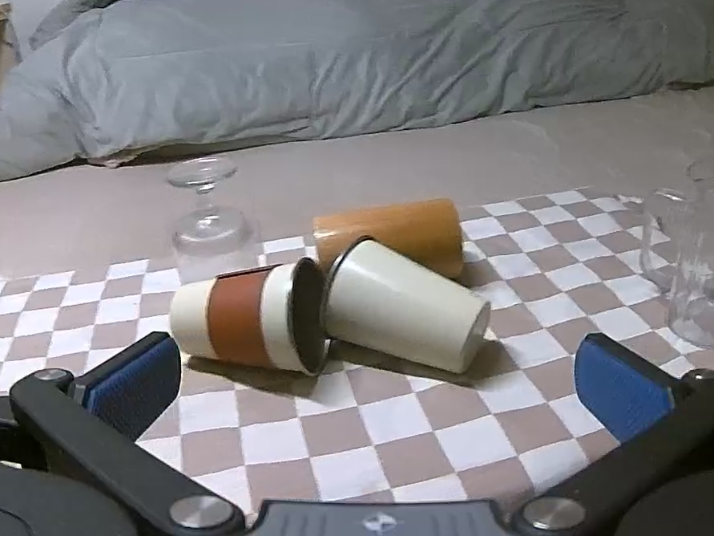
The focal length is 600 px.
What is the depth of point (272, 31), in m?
1.163
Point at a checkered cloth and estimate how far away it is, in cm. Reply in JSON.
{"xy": [372, 428], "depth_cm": 36.8}
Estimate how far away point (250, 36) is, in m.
1.146
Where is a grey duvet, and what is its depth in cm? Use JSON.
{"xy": [274, 45], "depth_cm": 114.4}
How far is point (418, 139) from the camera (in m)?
1.129
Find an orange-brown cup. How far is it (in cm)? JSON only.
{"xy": [260, 316], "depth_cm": 39.0}
